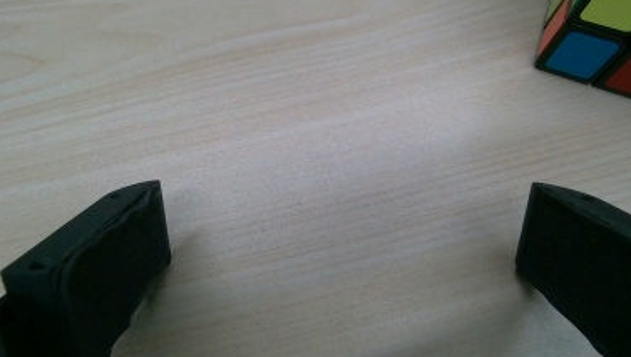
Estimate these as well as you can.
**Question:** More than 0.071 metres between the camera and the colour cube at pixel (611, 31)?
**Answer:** Yes

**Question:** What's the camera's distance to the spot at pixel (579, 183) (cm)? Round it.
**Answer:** ~10 centimetres

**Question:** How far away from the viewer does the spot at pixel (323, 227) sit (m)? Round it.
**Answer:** ~0.10 metres

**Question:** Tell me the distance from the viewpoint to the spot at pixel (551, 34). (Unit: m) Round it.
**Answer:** ~0.12 metres

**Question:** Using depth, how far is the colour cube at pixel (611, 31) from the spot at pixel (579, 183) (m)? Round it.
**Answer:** ~0.04 metres

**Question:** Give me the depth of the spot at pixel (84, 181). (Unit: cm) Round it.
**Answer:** ~10 centimetres

